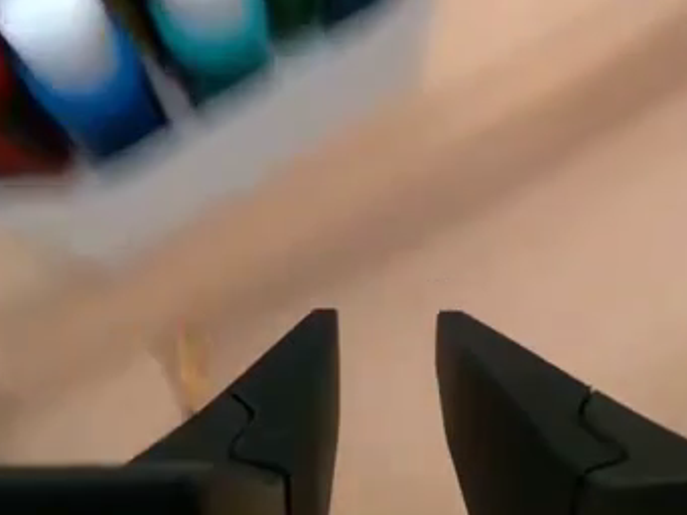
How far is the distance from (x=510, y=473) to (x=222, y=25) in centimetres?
15.4

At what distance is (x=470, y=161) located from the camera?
10.43 inches

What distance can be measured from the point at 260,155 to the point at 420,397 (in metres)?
0.105

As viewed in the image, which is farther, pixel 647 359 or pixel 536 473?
pixel 647 359

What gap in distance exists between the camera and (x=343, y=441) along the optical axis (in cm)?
22.9

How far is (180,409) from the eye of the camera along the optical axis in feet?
0.766

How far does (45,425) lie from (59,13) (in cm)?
14.4

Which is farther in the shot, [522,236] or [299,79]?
[522,236]

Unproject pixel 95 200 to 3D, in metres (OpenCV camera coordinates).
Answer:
(-0.075, -0.017, 0.194)

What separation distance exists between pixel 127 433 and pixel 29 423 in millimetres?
36

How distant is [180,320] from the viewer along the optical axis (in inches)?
9.62

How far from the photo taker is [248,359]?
0.239m

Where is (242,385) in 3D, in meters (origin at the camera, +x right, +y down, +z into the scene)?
(-0.012, 0.015, 0.078)

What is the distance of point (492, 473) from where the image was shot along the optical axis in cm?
8.2

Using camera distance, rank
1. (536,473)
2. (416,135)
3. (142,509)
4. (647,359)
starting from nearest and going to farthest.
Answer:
(142,509), (536,473), (647,359), (416,135)

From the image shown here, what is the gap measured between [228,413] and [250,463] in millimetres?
11

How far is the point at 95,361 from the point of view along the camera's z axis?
24.0 centimetres

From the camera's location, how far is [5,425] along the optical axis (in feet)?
0.762

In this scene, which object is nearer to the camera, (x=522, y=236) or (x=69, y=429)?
(x=69, y=429)

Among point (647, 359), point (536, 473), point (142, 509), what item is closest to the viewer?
point (142, 509)

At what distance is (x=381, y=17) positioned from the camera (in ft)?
0.705

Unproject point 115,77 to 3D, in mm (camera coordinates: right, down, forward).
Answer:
(-66, -52, 185)

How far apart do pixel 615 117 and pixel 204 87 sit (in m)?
0.170
